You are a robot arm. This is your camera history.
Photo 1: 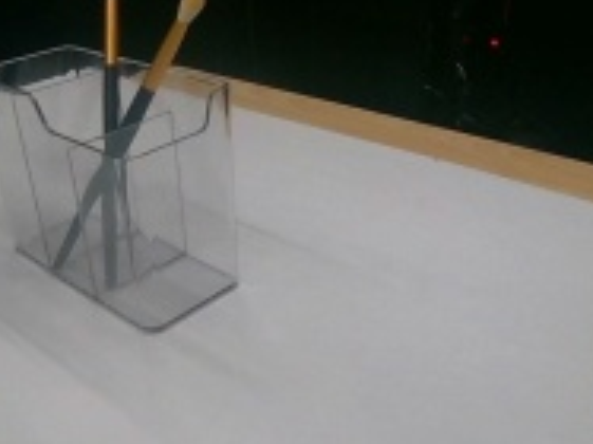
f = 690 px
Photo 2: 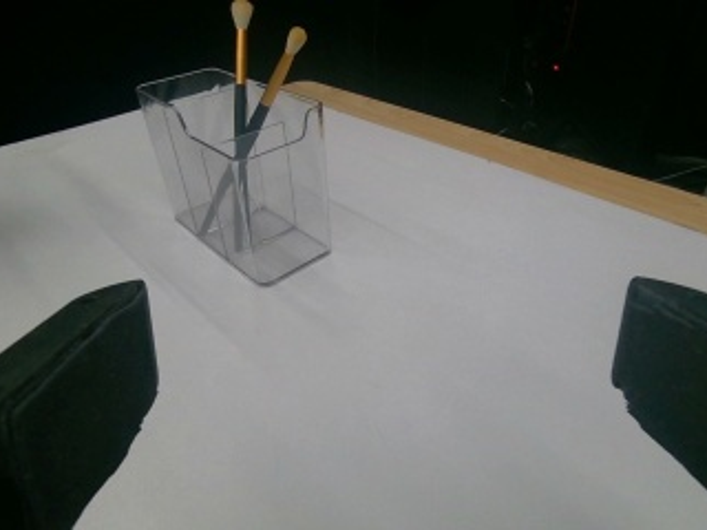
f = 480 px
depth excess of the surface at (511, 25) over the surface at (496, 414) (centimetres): 123
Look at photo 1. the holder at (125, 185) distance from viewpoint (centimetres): 27
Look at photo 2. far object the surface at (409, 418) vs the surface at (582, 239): surface at (582, 239)
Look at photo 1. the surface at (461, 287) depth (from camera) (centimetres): 34
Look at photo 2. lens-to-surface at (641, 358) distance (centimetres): 8
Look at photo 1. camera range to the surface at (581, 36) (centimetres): 179
